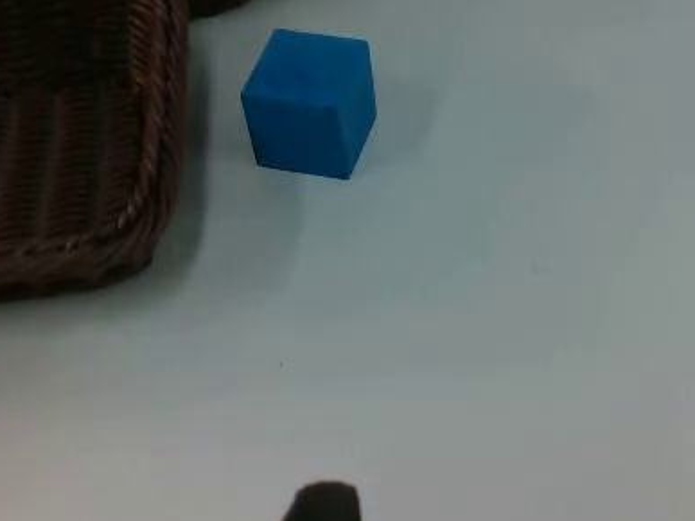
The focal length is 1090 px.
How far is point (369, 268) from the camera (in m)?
0.501
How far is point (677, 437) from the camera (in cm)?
43.4
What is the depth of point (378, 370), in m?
0.464
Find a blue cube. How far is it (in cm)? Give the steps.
Position in the image: (309, 105)
Edges: (300, 172), (317, 33)
Span in the image = √((317 − 300)² + (172 − 33)²) = 140 px
Real span ≈ 6.8 cm
Depth = focal length × real span / span in the image = 1090 × 6.8 / 140 = 52.9 cm
